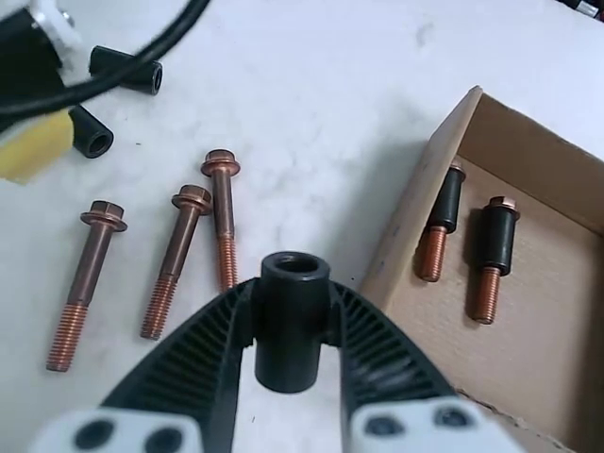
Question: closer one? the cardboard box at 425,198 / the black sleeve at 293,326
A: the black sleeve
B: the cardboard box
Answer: A

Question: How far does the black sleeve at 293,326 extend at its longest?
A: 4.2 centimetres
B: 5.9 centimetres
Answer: A

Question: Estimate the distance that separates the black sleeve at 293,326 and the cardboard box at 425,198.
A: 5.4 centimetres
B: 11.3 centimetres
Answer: B

